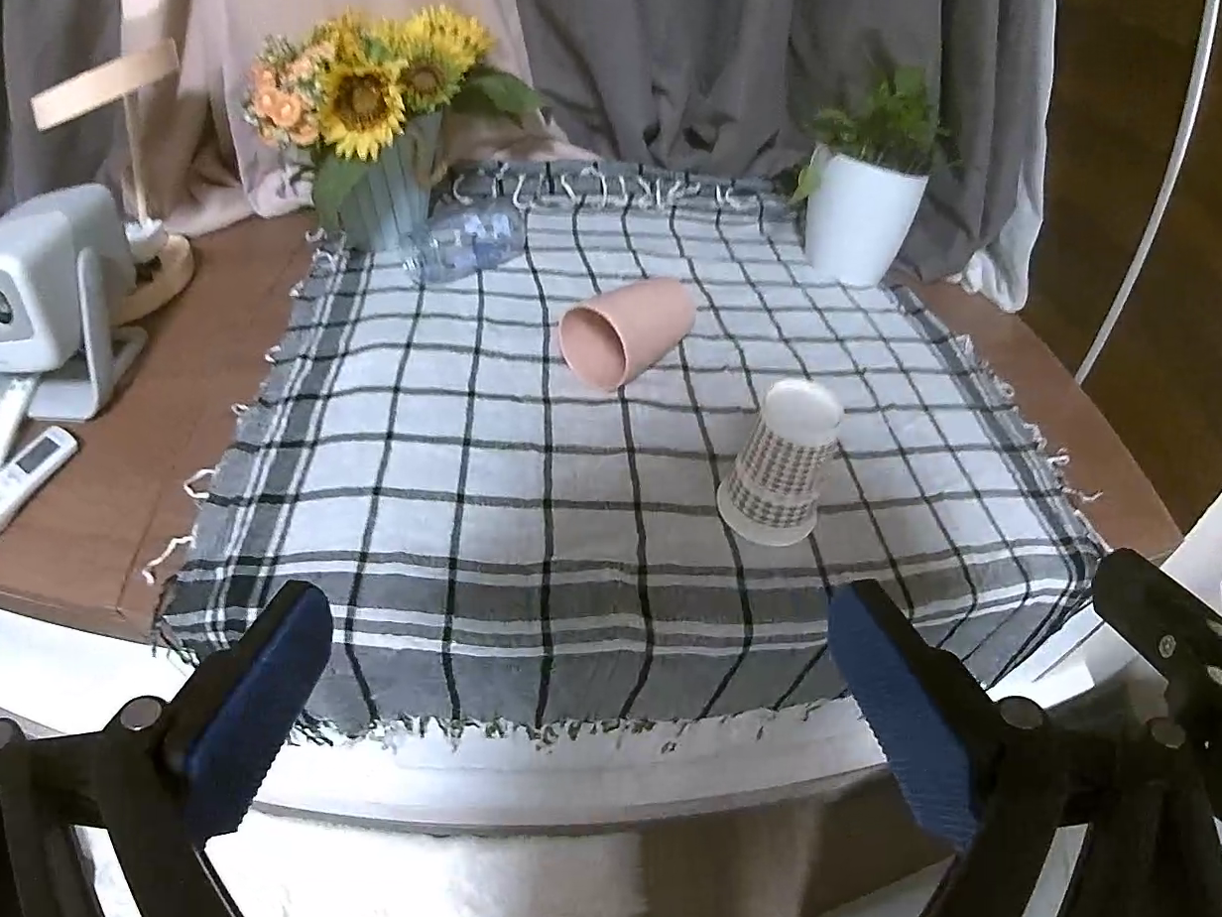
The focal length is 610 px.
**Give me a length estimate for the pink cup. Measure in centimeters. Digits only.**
12.2

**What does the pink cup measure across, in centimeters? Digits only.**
6.6

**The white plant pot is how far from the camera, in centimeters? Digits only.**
60.7

